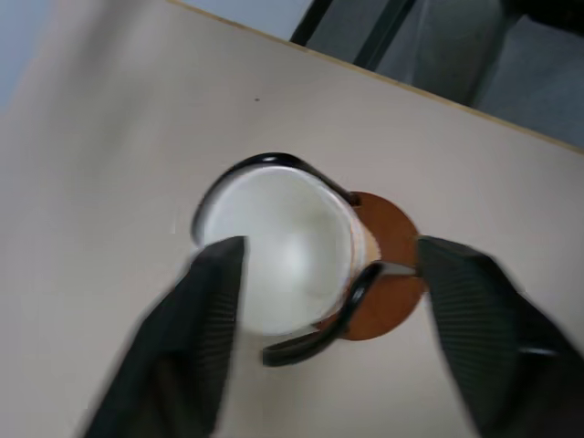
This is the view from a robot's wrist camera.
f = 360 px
**Who's farther from the camera here, the spot at pixel column 225, row 341 or the spot at pixel column 355, row 280?**
The spot at pixel column 355, row 280.

**For the spot at pixel column 338, row 79 and the spot at pixel column 296, row 22, whose distance to the camera is larger?**
The spot at pixel column 296, row 22.

**What's the 3D distance the spot at pixel column 250, row 180 to the spot at pixel column 296, row 22? A rough figure will do. Write numbers in words.**
Thirty-three inches.

**Estimate the camera's range to the spot at pixel column 276, row 169. A rough figure will do. Write numbers in words.**
Six inches.

**what's the real distance the spot at pixel column 276, row 169 to the spot at pixel column 338, row 79
A rough figure will do. Write numbers in words.**
Six inches.

**depth of the spot at pixel column 250, row 180
A rough figure will do. Write numbers in words.**
Seven inches.

**I need to know: is the spot at pixel column 523, row 300 over 6.4 inches from the camera? True or false?**
False.

